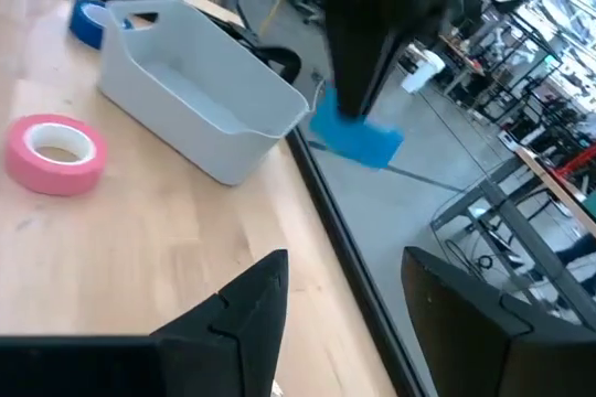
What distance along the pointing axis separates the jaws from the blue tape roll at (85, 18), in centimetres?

32.6cm

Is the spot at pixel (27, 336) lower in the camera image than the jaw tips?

Yes

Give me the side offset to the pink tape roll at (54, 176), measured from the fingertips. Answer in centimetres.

Left: 19.1cm

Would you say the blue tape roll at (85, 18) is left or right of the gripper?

Left

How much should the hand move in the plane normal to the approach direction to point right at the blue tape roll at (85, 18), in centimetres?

Left: 25.2cm, up: 10.6cm

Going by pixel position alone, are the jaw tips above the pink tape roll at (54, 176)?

No

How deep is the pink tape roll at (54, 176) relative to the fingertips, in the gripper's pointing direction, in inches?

5.6in

